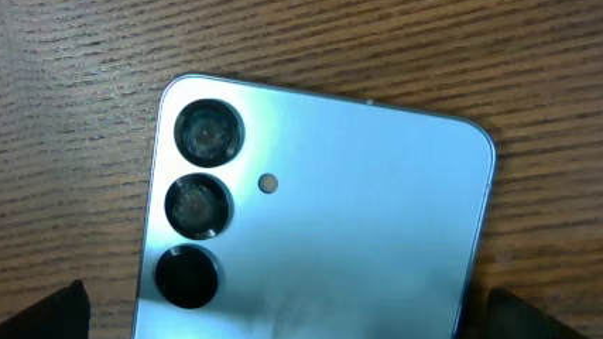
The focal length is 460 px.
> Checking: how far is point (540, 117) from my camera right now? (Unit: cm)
about 9.4 cm
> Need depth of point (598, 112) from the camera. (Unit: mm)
about 93 mm
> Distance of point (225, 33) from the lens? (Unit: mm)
about 102 mm
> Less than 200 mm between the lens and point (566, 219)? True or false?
true
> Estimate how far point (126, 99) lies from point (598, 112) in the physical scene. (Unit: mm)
about 103 mm
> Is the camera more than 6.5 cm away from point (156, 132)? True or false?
true
